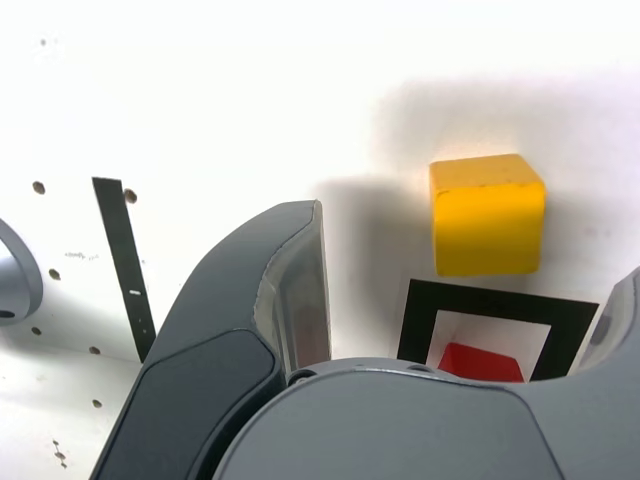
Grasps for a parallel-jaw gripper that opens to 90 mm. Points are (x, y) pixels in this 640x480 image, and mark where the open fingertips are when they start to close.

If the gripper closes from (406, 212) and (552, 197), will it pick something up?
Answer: Yes

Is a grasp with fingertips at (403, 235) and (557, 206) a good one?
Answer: Yes

